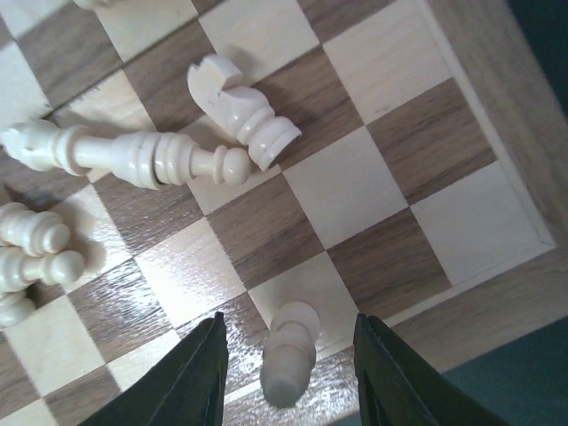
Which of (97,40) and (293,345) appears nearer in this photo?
(293,345)

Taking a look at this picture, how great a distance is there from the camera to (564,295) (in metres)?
0.109

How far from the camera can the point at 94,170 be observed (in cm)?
12.2

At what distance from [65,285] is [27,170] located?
4.4 cm

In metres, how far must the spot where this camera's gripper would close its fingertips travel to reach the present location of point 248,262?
0.032

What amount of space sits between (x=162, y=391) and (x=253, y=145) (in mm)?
69

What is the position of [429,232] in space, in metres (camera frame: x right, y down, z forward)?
(0.048, 0.006, 0.112)

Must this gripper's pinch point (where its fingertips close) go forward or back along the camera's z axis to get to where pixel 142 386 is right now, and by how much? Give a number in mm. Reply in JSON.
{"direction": "back", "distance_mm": 38}

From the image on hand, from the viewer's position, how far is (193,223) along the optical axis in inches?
4.72

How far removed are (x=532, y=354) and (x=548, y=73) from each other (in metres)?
0.104

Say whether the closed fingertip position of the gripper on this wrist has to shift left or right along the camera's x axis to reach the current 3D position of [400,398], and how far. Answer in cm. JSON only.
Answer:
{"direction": "right", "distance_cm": 1.8}

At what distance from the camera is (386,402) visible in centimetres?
6.7

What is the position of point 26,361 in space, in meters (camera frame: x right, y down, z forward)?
(-0.097, 0.056, 0.131)

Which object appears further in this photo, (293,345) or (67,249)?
(67,249)

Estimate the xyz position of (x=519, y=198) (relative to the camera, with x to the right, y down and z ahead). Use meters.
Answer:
(0.075, -0.005, 0.108)

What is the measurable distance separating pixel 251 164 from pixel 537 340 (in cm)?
12.9

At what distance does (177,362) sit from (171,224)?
0.063 m

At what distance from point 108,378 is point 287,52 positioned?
132 mm

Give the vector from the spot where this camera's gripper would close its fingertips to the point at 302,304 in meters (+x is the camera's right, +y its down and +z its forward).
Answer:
(0.005, -0.003, 0.022)

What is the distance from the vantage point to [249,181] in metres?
0.117

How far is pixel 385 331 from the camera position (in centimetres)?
7.8

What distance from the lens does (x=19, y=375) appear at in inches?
5.18

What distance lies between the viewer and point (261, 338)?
0.121m

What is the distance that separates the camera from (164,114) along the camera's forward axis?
117mm
